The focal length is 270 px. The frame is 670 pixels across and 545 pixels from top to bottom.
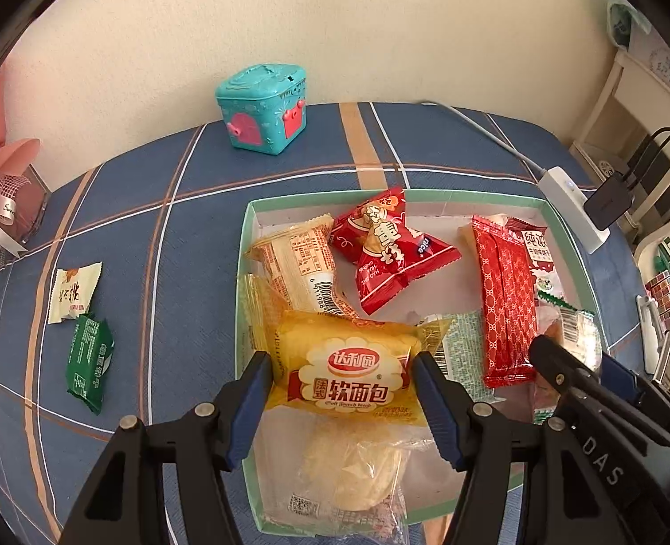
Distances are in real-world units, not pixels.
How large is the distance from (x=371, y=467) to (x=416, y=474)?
0.057m

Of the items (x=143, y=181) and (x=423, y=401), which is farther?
(x=143, y=181)

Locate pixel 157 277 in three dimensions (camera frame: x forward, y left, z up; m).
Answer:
(0.205, 0.157, -0.003)

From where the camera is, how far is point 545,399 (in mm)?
124

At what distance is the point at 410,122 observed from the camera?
30.9 cm

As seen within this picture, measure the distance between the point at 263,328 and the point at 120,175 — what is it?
36.1 centimetres

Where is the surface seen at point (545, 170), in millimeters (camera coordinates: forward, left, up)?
(263, -277, 141)

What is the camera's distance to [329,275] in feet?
0.537

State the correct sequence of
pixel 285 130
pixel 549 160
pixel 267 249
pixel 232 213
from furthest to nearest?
pixel 549 160 > pixel 285 130 > pixel 232 213 > pixel 267 249

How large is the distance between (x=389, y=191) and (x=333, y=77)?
0.226 metres

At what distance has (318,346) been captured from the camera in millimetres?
104

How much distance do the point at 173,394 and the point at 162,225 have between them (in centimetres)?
16.2

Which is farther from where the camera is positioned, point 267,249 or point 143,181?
point 143,181

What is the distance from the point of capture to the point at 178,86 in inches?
10.18

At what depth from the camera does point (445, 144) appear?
28.7 cm

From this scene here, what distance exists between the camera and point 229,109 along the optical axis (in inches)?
9.01

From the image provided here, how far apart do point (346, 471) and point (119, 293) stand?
242 mm

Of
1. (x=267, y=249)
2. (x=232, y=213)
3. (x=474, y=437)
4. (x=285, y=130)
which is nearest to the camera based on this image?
(x=474, y=437)

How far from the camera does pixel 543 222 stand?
0.224 meters

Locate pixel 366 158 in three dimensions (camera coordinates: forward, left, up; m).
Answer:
(0.263, -0.032, 0.117)

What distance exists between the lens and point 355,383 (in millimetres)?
103

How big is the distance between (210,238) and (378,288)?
15.1 cm

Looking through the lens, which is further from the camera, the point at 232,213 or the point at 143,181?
the point at 143,181
